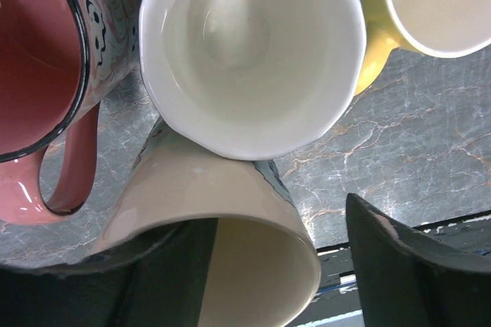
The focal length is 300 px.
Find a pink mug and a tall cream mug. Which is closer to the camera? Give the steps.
Pink mug: pixel (65, 47), depth ≈ 17.8 cm
Tall cream mug: pixel (188, 184), depth ≈ 10.4 cm
Depths: 10.4 < 17.8
Closer to the camera: tall cream mug
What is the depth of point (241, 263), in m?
0.153
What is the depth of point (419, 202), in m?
0.321
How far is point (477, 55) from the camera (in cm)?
25.2
